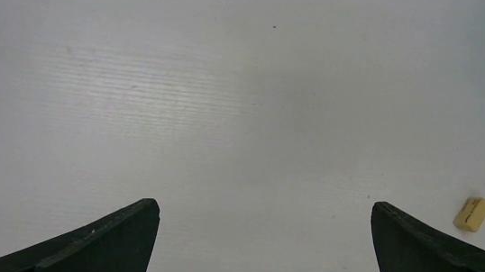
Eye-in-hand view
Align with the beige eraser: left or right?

right

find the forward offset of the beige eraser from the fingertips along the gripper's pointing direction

90mm

